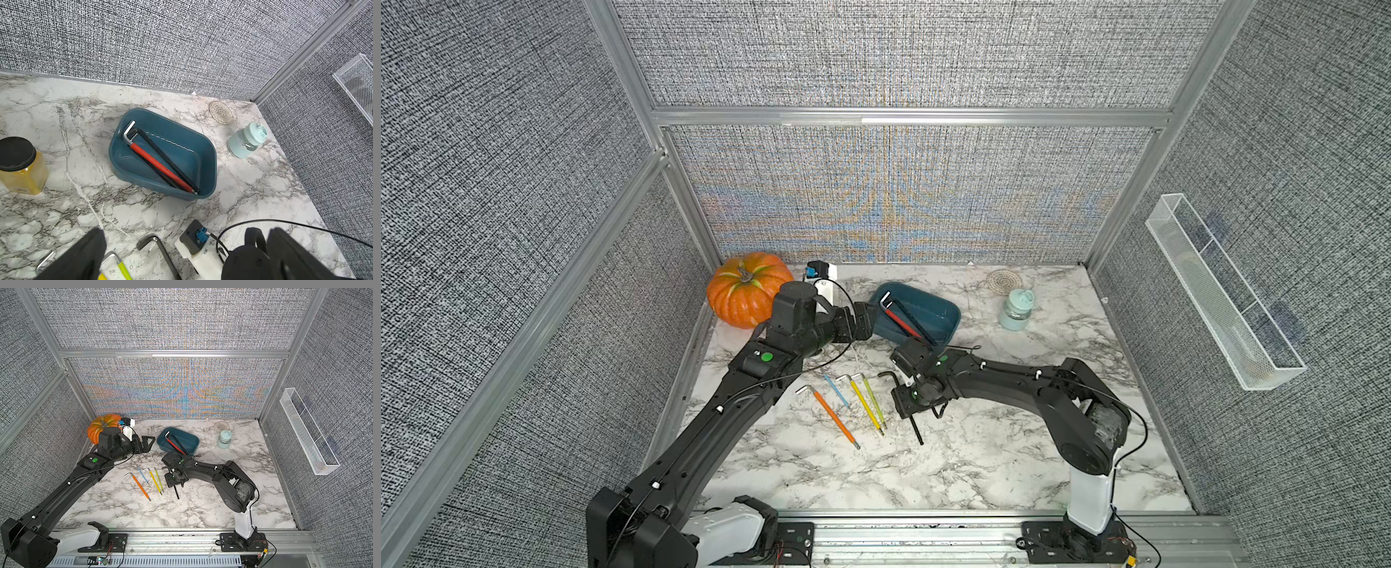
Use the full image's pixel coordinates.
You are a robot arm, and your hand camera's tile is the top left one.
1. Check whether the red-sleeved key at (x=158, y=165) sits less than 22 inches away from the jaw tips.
yes
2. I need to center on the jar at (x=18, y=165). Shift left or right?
left
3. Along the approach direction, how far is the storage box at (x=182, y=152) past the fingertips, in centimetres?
34.1
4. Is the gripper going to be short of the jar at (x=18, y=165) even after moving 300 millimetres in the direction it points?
no
